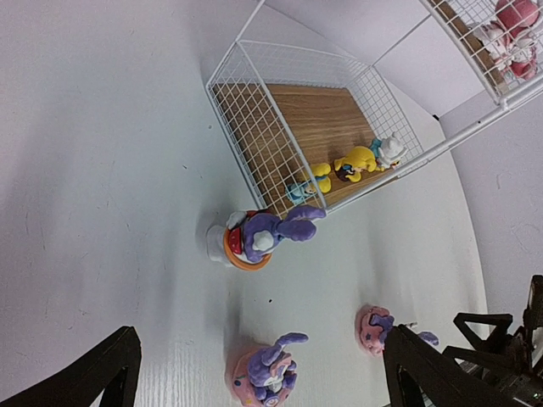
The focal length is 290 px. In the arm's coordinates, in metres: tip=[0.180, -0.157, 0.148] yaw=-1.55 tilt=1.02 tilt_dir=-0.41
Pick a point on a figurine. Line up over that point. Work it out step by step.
Figurine: at (389, 150)
Going straight down, the gripper lands at: (158, 331)
Gap right in the image: about 0.263 m
Gap up in the image: about 0.235 m
Image right, in the arm's axes = (cos(yaw), sin(yaw)) = (cos(-1.55), sin(-1.55)) = (0.021, -1.000)
Image up, in the arm's axes = (-sin(yaw), cos(yaw)) = (1.000, 0.021)
Move = gap right * image right + gap up * image up = 0.263 * (0.021, -1.000) + 0.235 * (1.000, 0.021) = (0.241, -0.258) m
Goal = tip + move = (0.180, -0.157) + (0.241, -0.258) = (0.421, -0.415) m
Length of the move = sqrt(0.241^2 + (-0.258)^2) = 0.353 m
Lined up already (within 0.02 m)? 0.353 >= 0.02, so no
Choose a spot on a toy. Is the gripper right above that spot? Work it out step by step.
Toy: at (349, 167)
Going straight down, the gripper lands at: (158, 331)
Gap right in the image: about 0.203 m
Gap up in the image: about 0.200 m
Image right, in the arm's axes = (cos(yaw), sin(yaw)) = (cos(-1.55), sin(-1.55)) = (0.021, -1.000)
Image up, in the arm's axes = (-sin(yaw), cos(yaw)) = (1.000, 0.021)
Move = gap right * image right + gap up * image up = 0.203 * (0.021, -1.000) + 0.200 * (1.000, 0.021) = (0.204, -0.199) m
Goal = tip + move = (0.180, -0.157) + (0.204, -0.199) = (0.384, -0.356) m
Length of the move = sqrt(0.204^2 + (-0.199)^2) = 0.285 m
Lined up (within 0.02 m)? 0.285 >= 0.02, so no
